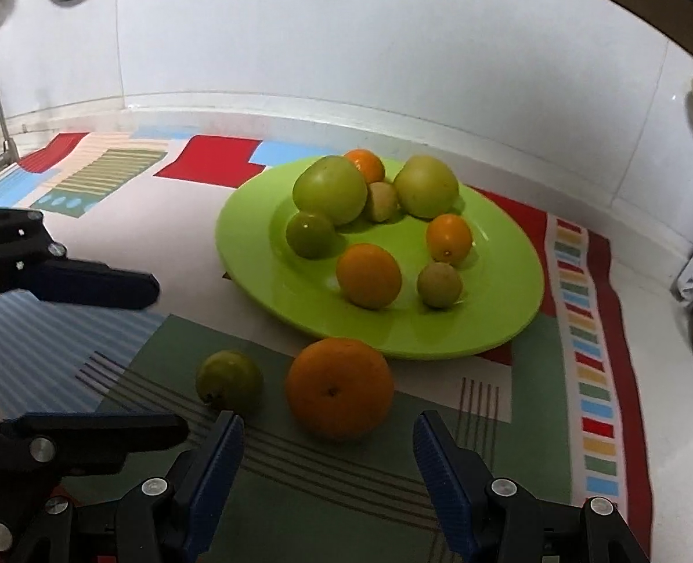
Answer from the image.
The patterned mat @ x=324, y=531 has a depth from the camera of 110 millimeters.
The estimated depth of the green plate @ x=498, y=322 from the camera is 181 millimeters.
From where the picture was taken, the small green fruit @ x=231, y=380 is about 130 millimeters away.
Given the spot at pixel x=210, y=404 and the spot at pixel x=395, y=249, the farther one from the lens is the spot at pixel x=395, y=249.
